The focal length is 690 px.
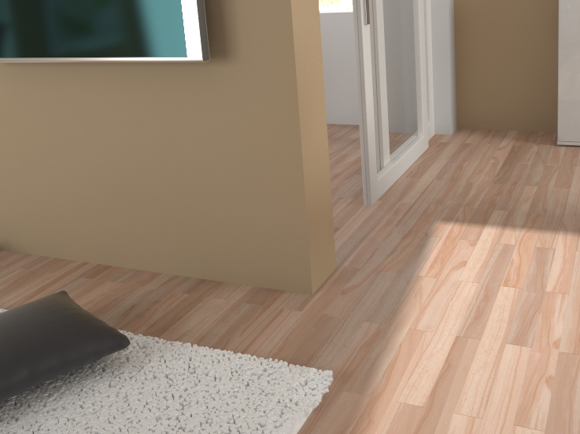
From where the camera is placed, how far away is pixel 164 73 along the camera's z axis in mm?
2806

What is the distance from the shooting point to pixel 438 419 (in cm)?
208

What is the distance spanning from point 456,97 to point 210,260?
278cm

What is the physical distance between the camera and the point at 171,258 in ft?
10.3

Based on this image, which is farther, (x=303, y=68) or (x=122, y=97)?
(x=122, y=97)

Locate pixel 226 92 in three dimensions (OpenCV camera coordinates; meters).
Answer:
(-0.25, -0.49, 2.71)

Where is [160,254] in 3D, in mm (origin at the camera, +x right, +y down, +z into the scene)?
(-567, 158, 3150)

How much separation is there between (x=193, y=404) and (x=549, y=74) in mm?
3629

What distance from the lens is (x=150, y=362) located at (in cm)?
244

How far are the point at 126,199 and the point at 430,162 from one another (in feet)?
6.84

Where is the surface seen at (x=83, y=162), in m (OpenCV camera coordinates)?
(-0.93, -0.25, 3.17)

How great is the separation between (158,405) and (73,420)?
25 centimetres

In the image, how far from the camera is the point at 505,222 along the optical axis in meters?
3.39

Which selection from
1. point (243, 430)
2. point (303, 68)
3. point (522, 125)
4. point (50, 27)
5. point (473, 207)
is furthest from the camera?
point (522, 125)

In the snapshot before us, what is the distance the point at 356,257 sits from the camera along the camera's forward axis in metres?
3.16

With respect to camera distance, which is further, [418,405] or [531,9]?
[531,9]

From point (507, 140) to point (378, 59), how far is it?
4.85ft

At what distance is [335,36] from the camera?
5315 mm

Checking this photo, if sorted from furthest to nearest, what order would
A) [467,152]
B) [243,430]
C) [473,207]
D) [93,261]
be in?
1. [467,152]
2. [473,207]
3. [93,261]
4. [243,430]

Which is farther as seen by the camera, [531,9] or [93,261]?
[531,9]

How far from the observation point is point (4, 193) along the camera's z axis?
3461 mm

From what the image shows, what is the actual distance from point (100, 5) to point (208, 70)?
1.62 ft

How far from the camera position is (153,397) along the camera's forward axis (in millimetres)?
2257
